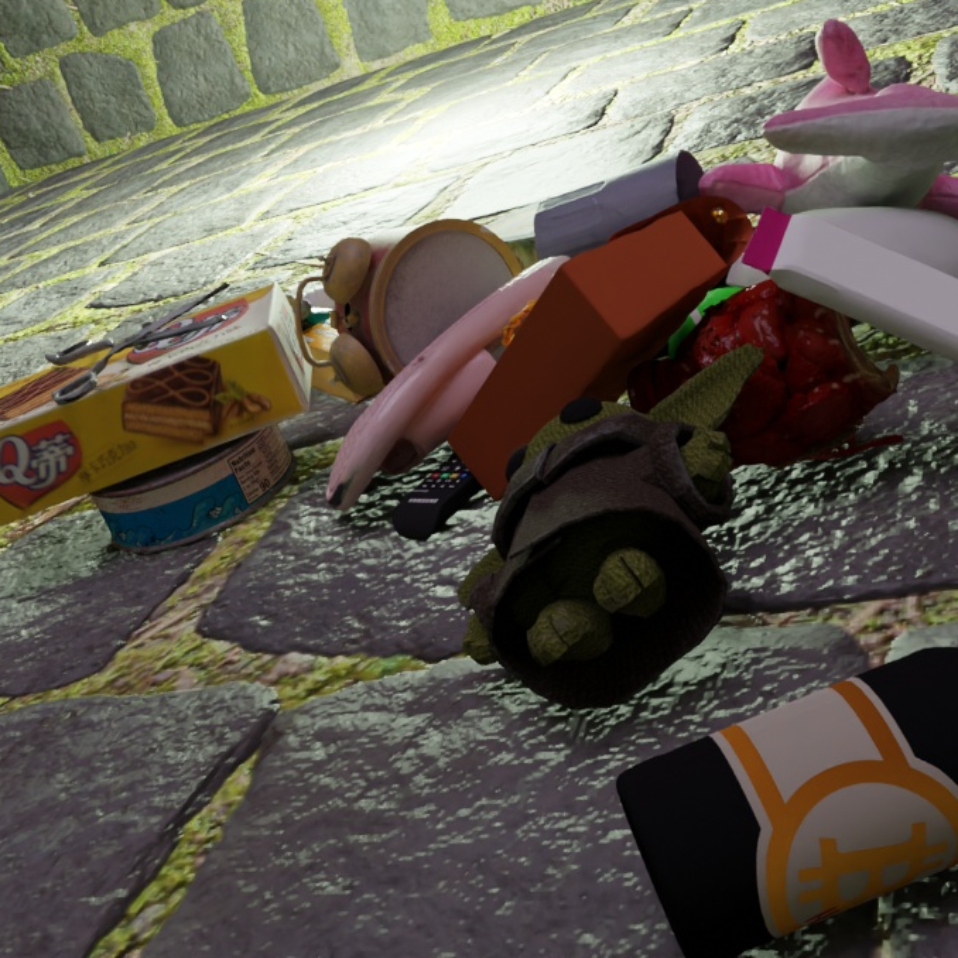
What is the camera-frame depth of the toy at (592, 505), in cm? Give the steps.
Edges: (757, 349), (477, 661)
Real size across the view ≈ 17.2 cm
Size in the image = √((757 − 477)² + (661 − 349)²) = 419 px
Focal length ≈ 1300 px
Distance = focal length × real size / size in the image = 1300 × 17.2 / 419 = 53.4 cm
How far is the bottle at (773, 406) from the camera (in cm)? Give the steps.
Edges: (629, 380), (899, 380)
Real size across the view ≈ 12.7 cm
Size in the image = 899 − 629 = 270 px
Distance = focal length × real size / size in the image = 1300 × 12.7 / 270 = 61.1 cm
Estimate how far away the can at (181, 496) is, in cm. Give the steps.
Edges: (108, 529), (292, 458)
Real size across the view ≈ 12.9 cm
Size in the image = √((292 − 108)² + (529 − 458)²) = 197 px
Distance = focal length × real size / size in the image = 1300 × 12.9 / 197 = 85.1 cm
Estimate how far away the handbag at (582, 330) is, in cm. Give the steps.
Edges: (725, 200), (475, 479)
Real size across the view ≈ 19.0 cm
Size in the image = √((725 − 475)² + (479 − 200)²) = 375 px
Distance = focal length × real size / size in the image = 1300 × 19.0 / 375 = 65.9 cm
